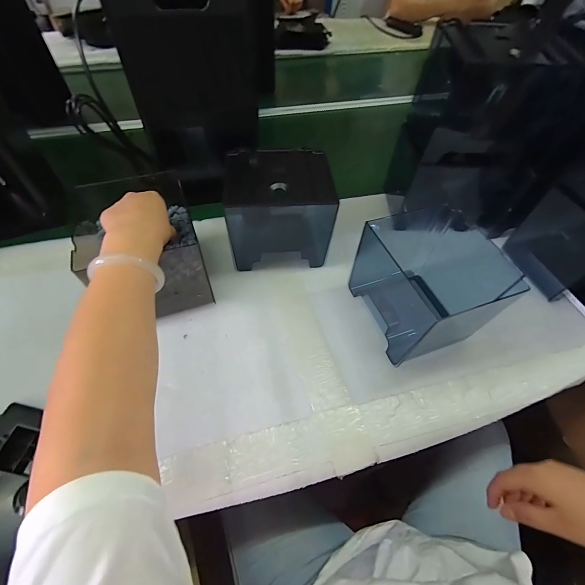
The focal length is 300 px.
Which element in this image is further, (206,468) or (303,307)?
(303,307)

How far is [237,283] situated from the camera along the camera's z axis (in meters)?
0.493

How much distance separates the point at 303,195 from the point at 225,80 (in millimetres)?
461

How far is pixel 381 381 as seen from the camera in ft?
1.347

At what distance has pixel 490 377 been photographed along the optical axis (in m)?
0.427

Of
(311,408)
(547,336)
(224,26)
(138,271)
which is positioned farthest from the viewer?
(224,26)

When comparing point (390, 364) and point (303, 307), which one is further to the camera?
point (303, 307)

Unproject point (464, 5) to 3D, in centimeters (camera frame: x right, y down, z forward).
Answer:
(78.5, -130.9, 136.9)

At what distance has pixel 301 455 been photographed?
35.7 cm

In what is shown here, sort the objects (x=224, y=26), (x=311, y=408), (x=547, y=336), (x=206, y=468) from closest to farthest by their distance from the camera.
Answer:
(x=206, y=468) < (x=311, y=408) < (x=547, y=336) < (x=224, y=26)

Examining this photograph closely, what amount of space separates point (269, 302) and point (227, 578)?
0.438 metres

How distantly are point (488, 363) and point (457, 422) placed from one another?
0.372 ft

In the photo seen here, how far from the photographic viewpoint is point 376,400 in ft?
1.288

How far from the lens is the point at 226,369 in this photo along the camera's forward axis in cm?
41.5

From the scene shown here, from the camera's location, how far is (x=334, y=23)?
1.344m

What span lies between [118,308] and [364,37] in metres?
1.736

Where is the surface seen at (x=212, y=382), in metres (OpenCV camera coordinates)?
(-0.108, 0.120, 0.404)

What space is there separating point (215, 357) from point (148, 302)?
165 millimetres

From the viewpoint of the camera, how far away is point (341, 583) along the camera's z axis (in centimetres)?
30.4

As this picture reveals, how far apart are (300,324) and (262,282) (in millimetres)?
98

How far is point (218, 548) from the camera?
1.610 ft

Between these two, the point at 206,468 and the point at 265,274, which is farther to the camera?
the point at 265,274

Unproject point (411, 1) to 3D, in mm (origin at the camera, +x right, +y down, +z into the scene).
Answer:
(567, -1384, 1430)
